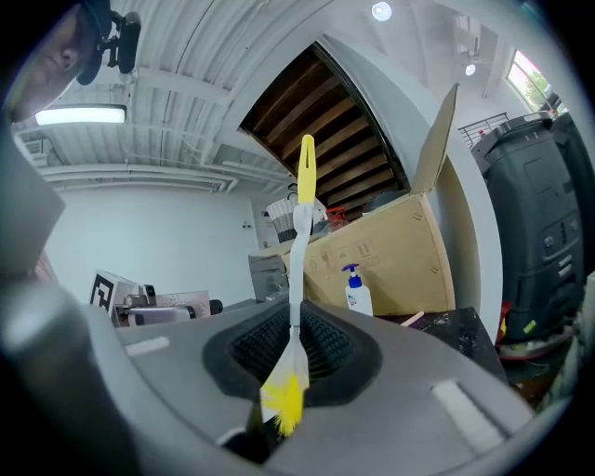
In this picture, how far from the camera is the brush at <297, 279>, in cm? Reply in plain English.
From where the picture was taken, the brush at <297, 279> is about 10.1 centimeters away.
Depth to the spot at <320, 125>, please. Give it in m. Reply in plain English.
The spot at <320, 125> sits 1.399 meters from the camera.
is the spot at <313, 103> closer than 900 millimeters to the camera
No
